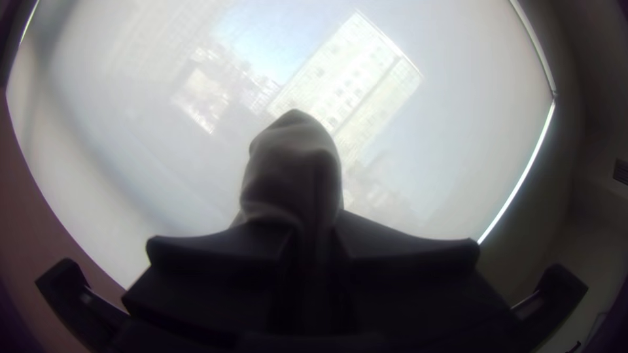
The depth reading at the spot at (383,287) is 4 cm.
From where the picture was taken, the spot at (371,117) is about 40 cm away.
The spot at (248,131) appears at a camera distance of 38 cm.
